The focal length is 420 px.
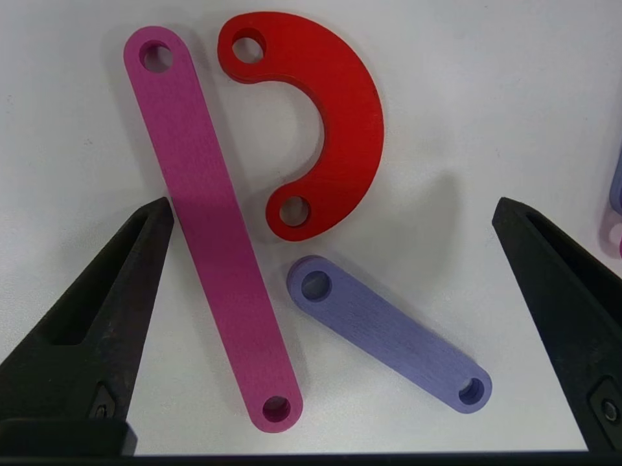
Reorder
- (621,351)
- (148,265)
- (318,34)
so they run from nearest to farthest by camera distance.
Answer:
(621,351), (148,265), (318,34)

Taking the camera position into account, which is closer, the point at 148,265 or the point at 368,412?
the point at 148,265

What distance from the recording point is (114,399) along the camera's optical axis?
0.080m

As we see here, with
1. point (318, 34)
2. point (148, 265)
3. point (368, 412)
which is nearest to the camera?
point (148, 265)

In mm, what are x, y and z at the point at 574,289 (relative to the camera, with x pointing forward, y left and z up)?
(87, -55, -12)

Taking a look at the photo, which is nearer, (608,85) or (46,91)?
(46,91)

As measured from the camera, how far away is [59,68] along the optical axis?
116mm

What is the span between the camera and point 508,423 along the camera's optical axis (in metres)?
0.162

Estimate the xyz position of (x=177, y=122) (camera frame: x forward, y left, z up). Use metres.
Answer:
(0.118, 0.038, 0.031)

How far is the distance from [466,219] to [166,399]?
117 millimetres

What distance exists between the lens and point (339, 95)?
128 millimetres

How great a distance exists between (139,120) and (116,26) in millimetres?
27

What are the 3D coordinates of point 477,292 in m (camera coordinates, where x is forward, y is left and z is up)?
(0.152, -0.060, -0.022)

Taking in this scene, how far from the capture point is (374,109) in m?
0.130

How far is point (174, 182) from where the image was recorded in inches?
4.71

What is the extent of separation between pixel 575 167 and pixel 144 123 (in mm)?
151

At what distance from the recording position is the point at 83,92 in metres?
0.118

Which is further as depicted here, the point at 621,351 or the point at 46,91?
the point at 46,91

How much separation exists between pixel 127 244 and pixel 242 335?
4.7 centimetres

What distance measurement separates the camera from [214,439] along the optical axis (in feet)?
0.450

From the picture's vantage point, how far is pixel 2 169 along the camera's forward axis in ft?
0.378

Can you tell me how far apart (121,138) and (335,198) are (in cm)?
6.6

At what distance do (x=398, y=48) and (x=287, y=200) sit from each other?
0.061 m
